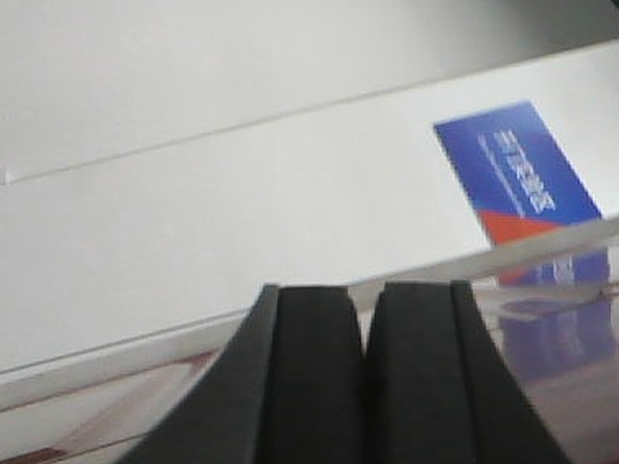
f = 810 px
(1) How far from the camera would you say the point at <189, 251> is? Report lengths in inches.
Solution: 73.8 inches
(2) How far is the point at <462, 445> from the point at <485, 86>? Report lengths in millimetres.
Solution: 2037 millimetres
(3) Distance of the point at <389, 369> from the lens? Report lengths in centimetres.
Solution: 9.6 centimetres
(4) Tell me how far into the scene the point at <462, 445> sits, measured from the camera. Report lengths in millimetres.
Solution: 86 millimetres
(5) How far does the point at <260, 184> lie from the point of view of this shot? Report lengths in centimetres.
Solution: 192.9 centimetres
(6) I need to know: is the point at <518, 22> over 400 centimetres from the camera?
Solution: no
